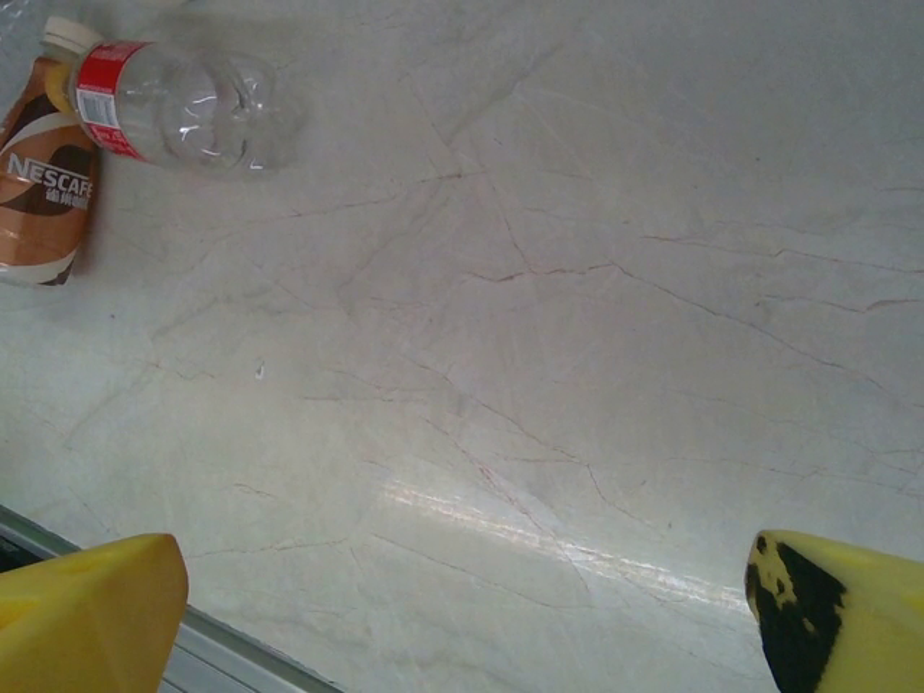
- Would the white bottle cap at (65, 35) sit on the left once the photo is rotated through 180 degrees?
- no
- In top-left-origin pixel coordinates, would checking whether the y of the white bottle cap at (65, 35) is below the y of the brown bottle at (49, 159) numerically return true?
- yes
